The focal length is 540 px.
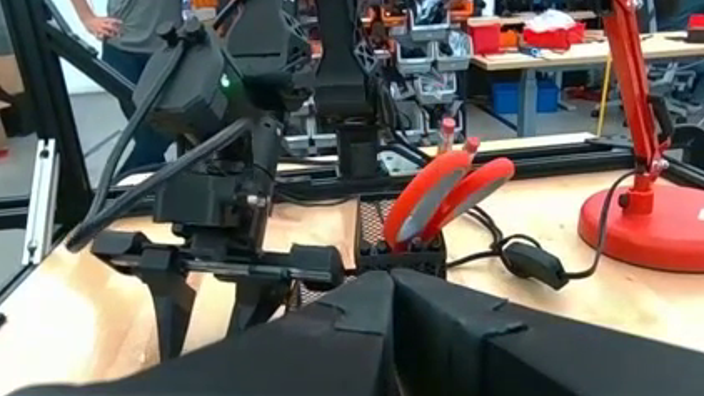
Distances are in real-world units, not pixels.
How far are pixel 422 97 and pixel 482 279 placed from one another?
1.831 meters

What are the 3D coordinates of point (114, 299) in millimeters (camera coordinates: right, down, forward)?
(-213, 91, 475)

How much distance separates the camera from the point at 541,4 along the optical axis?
3.659 metres

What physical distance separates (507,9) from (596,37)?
137.9 cm

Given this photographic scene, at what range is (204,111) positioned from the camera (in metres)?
0.359

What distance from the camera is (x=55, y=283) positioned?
1.672 ft

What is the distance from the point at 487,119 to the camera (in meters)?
3.671

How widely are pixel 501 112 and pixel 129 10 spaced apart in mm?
2448

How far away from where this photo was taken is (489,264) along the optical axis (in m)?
0.488

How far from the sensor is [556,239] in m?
0.530

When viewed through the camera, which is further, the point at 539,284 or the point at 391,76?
the point at 391,76

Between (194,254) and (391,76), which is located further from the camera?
(391,76)

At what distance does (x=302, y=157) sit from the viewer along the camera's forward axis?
781 millimetres

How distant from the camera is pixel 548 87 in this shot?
3631mm

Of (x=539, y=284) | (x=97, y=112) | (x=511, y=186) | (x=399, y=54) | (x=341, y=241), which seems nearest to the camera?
(x=539, y=284)

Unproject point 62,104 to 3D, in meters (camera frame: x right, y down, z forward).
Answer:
(-0.336, -0.108, 0.612)

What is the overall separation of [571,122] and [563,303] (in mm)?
3187

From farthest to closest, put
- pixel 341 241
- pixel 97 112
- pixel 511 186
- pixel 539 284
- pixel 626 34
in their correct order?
1. pixel 97 112
2. pixel 511 186
3. pixel 341 241
4. pixel 539 284
5. pixel 626 34

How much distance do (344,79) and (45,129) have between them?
351 millimetres

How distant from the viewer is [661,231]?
47.4cm

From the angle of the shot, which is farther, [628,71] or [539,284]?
[539,284]

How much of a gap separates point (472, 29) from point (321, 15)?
6.076ft

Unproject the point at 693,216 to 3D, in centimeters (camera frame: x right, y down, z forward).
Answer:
(30.8, 1.7, 49.3)
